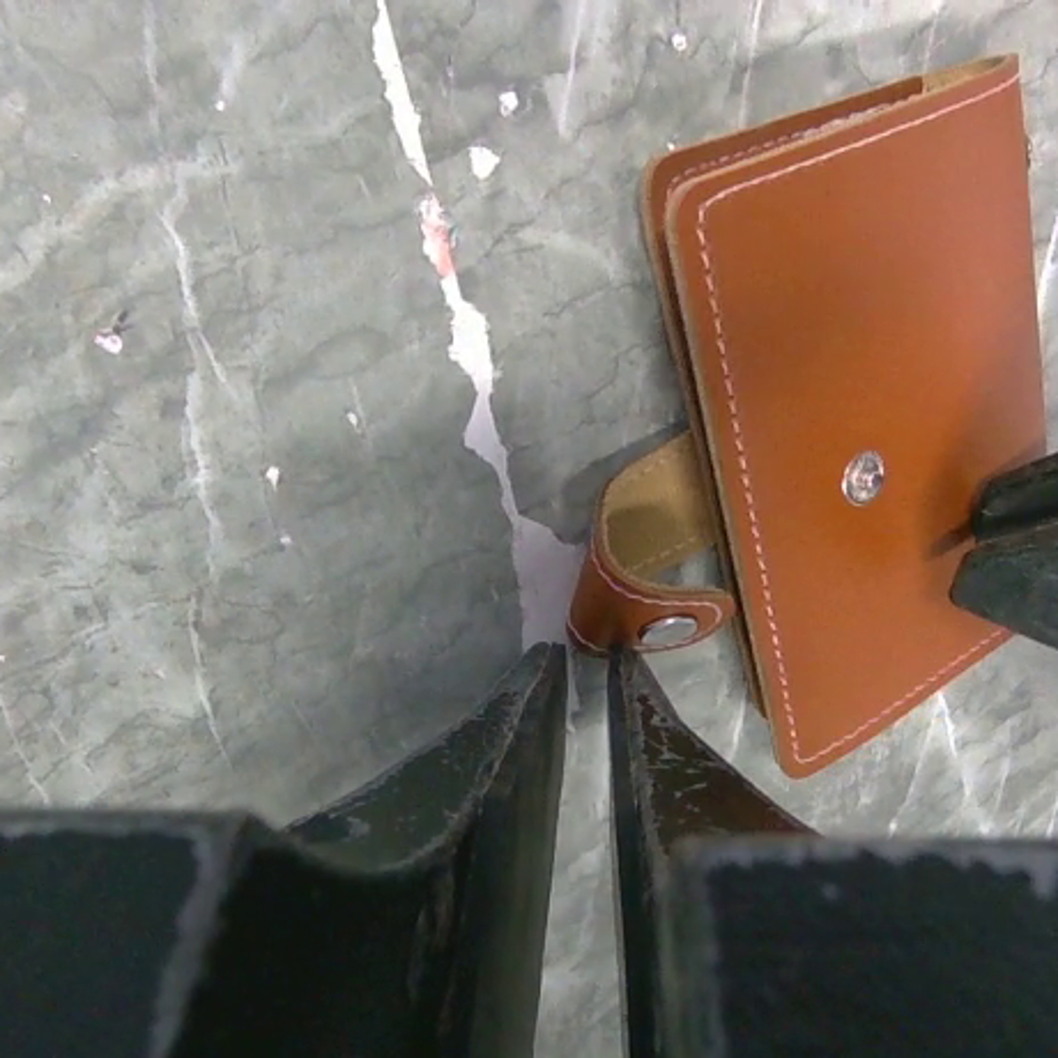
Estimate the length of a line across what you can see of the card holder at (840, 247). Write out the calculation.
True size ≈ 10.9 cm
Opposite edges: (773, 732), (881, 88)
Size in the image = √((881 − 773)² + (732 − 88)²) = 653 px
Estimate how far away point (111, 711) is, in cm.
12.3
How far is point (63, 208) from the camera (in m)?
0.105
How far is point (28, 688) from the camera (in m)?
0.118
